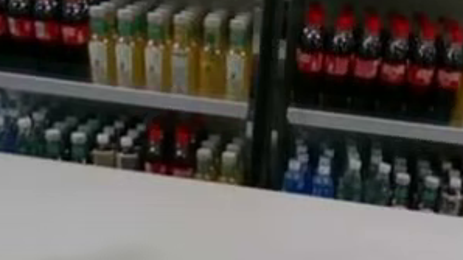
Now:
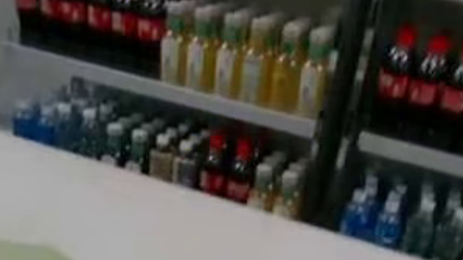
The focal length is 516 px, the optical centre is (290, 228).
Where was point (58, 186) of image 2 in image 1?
[62, 188]
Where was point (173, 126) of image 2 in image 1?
[109, 125]
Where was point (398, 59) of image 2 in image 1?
[312, 38]
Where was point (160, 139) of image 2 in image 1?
[100, 138]
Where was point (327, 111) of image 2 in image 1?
[255, 92]
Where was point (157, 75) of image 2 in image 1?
[88, 78]
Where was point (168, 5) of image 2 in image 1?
[89, 9]
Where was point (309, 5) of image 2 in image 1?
out of view
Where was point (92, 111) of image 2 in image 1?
[26, 120]
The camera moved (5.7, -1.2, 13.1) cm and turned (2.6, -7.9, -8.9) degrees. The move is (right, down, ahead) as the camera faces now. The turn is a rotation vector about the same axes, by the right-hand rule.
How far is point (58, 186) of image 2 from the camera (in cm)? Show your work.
In image 1: (62, 188)
Lens distortion: small
Corrected for the turn = (62, 188) rotated by (-2.6, 7.9, 8.9) degrees = (150, 185)
Shift in x = 150 - 58 = 92 px
Pixels from centre = 150 - 290 = -140 px
Depth = (focal length * move right - pixels from centre * move ahead) / shift = (516 * 5.7 - (-140) * 13.1) / 92 = (2941.2 - (-1834)) / 92 = 4775.2 / 92 = 51.9 cm
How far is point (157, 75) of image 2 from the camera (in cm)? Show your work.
In image 1: (88, 78)
Lens distortion: small
Corrected for the turn = (88, 78) rotated by (-2.6, 7.9, 8.9) degrees = (190, 86)
Shift in x = 190 - 157 = 33 px
Pixels from centre = 190 - 290 = -100 px
Depth = (focal length * move right - pixels from centre * move ahead) / shift = (516 * 5.7 - (-100) * 13.1) / 33 = (2941.2 - (-1310)) / 33 = 4251.2 / 33 = 128.8 cm
